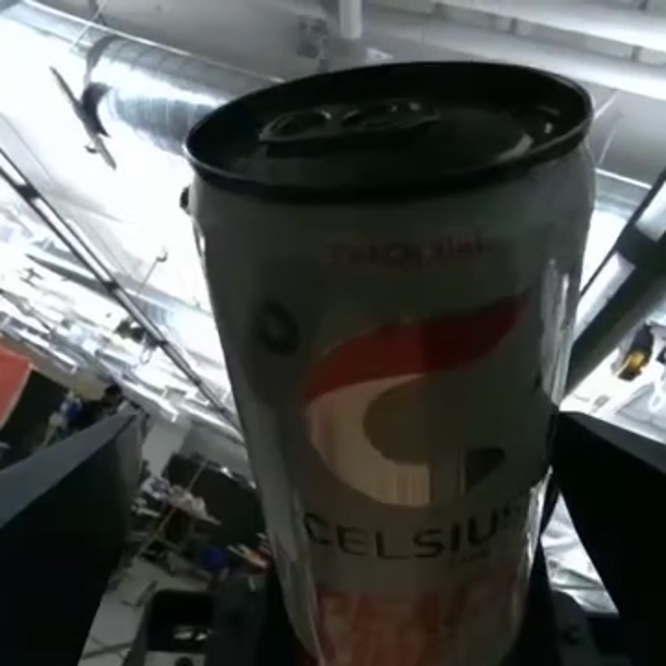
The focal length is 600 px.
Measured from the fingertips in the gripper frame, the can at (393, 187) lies 0 cm to the right, 5 cm up and 2 cm back.
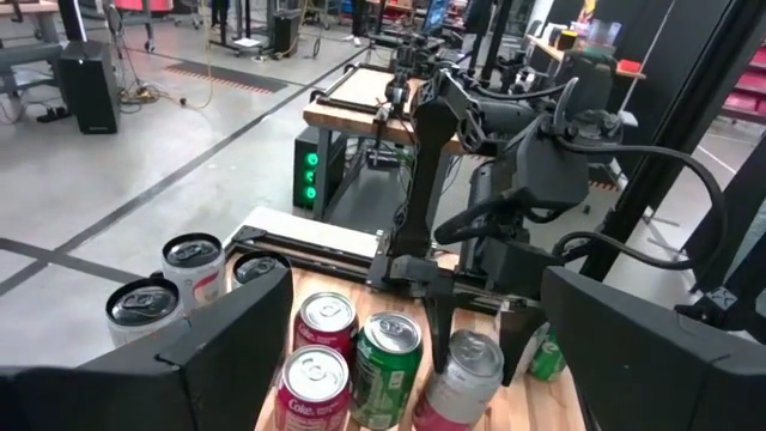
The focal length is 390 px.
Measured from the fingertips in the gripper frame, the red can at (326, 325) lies 7 cm to the left, 16 cm down and 21 cm forward.
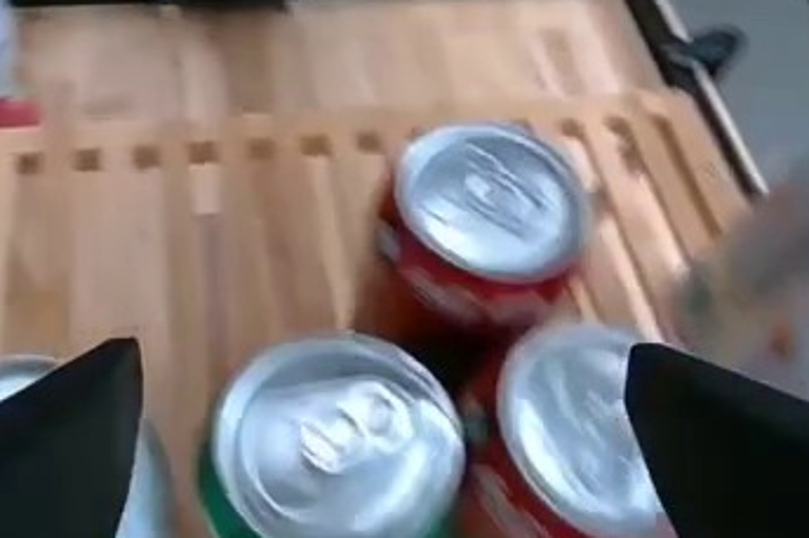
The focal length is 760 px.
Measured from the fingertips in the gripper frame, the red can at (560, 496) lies 4 cm to the right, 6 cm down and 5 cm forward.
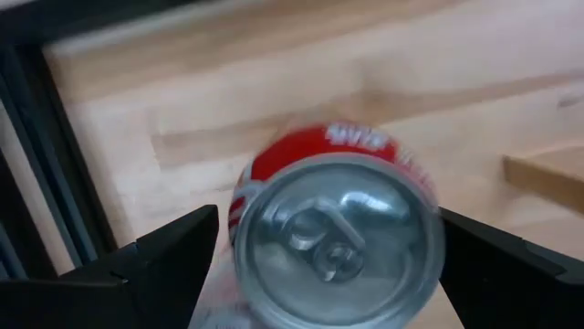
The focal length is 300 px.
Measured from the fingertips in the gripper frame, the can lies 1 cm to the right, 2 cm up and 3 cm back.
